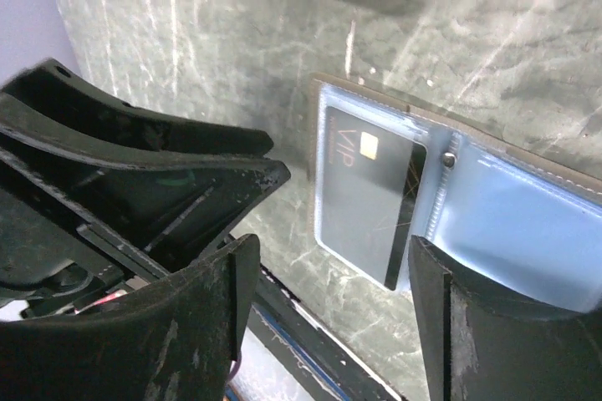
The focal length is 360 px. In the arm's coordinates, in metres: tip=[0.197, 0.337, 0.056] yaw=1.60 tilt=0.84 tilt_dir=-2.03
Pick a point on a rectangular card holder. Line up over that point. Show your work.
Rectangular card holder: at (579, 242)
Spot straight below the gripper: (383, 215)
Error right in the image ≈ 0.076 m
Error up in the image ≈ 0.021 m (as if seen from straight overhead; perspective puts the point's pixel below the landing spot)
Image right, in the arm's axes = (cos(yaw), sin(yaw)) = (cos(1.60), sin(1.60)) = (-0.029, 1.000)
Image up, in the arm's axes = (-sin(yaw), cos(yaw)) = (-1.000, -0.029)
Move = error right × image right + error up × image up = 0.076 × (-0.029, 1.000) + 0.021 × (-1.000, -0.029) = (-0.023, 0.075) m
Target = tip + move = (0.197, 0.337) + (-0.023, 0.075) = (0.174, 0.412) m
Length of the move = √((-0.023)² + 0.075²) = 0.078 m
Lined up before moving (within 0.02 m)? 0.078 ≥ 0.02, so no
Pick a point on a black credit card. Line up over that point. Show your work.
Black credit card: at (374, 162)
Spot straight below the gripper: (383, 215)
Error right in the image ≈ -0.006 m
Error up in the image ≈ 0.025 m
Image right, in the arm's axes = (cos(yaw), sin(yaw)) = (cos(1.60), sin(1.60)) = (-0.029, 1.000)
Image up, in the arm's axes = (-sin(yaw), cos(yaw)) = (-1.000, -0.029)
Move = error right × image right + error up × image up = -0.006 × (-0.029, 1.000) + 0.025 × (-1.000, -0.029) = (-0.025, -0.007) m
Target = tip + move = (0.197, 0.337) + (-0.025, -0.007) = (0.172, 0.330) m
Length of the move = √((-0.025)² + (-0.007)²) = 0.026 m
Lined up before moving (within 0.02 m)? 0.026 ≥ 0.02, so no
